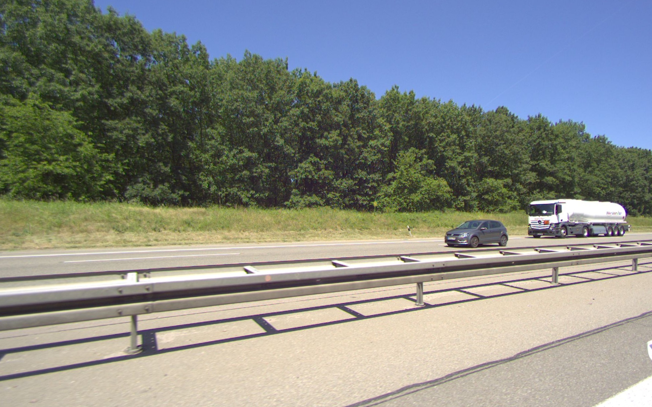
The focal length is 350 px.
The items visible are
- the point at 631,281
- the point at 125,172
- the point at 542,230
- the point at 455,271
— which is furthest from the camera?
the point at 125,172

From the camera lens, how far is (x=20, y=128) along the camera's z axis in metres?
26.5

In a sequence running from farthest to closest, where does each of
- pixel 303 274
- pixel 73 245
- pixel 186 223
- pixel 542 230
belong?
pixel 542 230, pixel 186 223, pixel 73 245, pixel 303 274

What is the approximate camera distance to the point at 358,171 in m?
45.3

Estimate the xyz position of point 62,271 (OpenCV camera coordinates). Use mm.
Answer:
(-6823, 1698, 8996)

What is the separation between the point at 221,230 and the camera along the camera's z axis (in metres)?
23.7

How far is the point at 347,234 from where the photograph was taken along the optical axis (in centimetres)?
2697

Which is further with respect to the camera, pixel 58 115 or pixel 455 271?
pixel 58 115

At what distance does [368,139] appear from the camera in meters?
47.1

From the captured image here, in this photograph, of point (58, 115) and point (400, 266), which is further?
point (58, 115)

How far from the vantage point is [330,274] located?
4.32 m

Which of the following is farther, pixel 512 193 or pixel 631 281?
pixel 512 193

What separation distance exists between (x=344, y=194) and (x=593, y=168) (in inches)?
2490

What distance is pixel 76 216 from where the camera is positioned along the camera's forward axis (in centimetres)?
2087

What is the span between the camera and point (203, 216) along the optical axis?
2453 centimetres

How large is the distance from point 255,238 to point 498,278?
17752 mm

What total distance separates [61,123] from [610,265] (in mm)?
35880

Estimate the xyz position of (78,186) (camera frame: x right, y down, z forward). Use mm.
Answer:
(-19680, -1276, 27710)

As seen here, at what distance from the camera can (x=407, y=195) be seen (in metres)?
45.2

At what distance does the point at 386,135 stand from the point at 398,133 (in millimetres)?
1631

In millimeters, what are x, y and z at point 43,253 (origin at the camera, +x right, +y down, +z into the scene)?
(-11677, 1975, 14368)

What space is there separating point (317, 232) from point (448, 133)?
1388 inches

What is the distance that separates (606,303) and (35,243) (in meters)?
23.2
